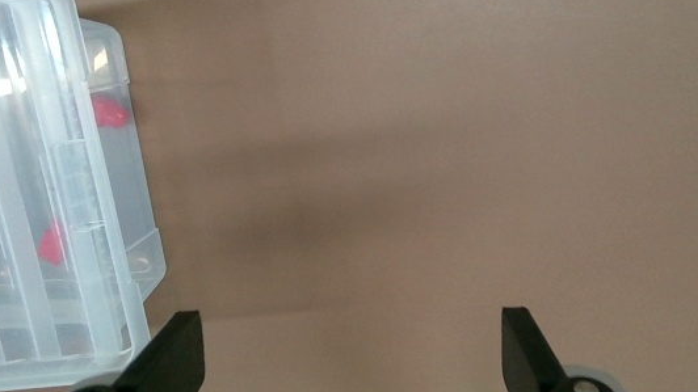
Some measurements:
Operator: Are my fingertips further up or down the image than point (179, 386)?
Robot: up
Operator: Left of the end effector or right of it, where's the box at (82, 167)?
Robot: left
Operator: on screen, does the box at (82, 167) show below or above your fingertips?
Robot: above
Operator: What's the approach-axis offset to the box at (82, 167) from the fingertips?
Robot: 27.9 cm
